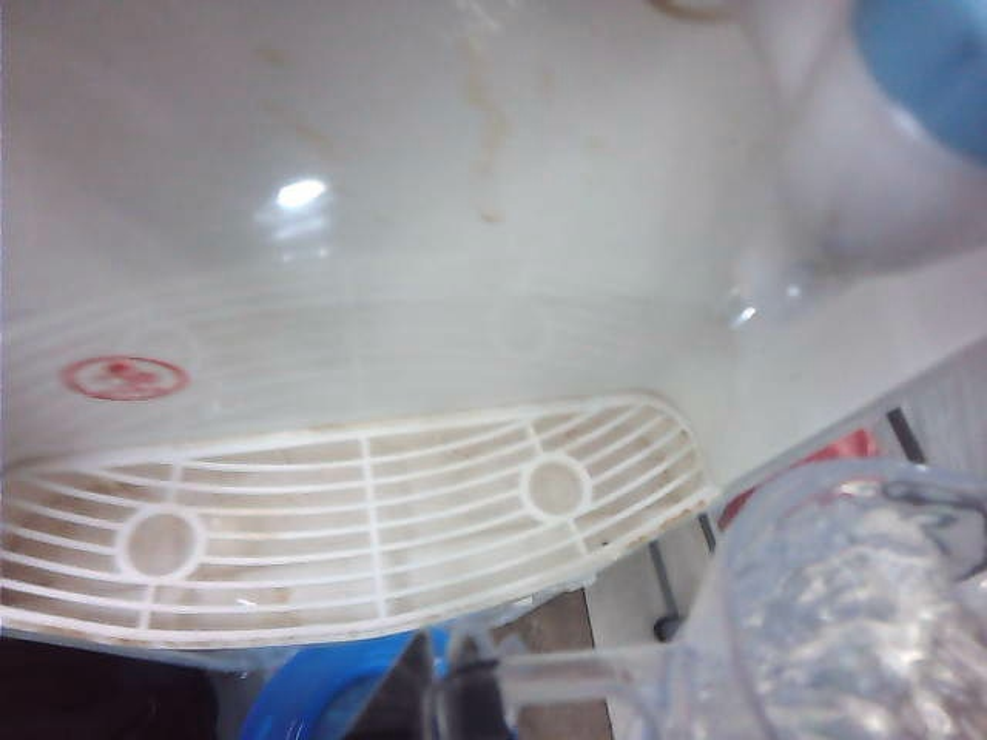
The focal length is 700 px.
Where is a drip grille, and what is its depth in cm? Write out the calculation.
Pixel: (355, 517)
Edge pixels: (340, 430), (365, 636)
Apparent size = sqrt((365 - 340)^2 + (636 - 430)^2) = 208 px
Real size ≈ 6.4 cm
Distance = focal length * real size / apparent size = 700 * 6.4 / 208 = 21.5 cm
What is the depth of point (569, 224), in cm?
14.4
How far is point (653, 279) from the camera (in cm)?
17.2
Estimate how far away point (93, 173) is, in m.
0.109
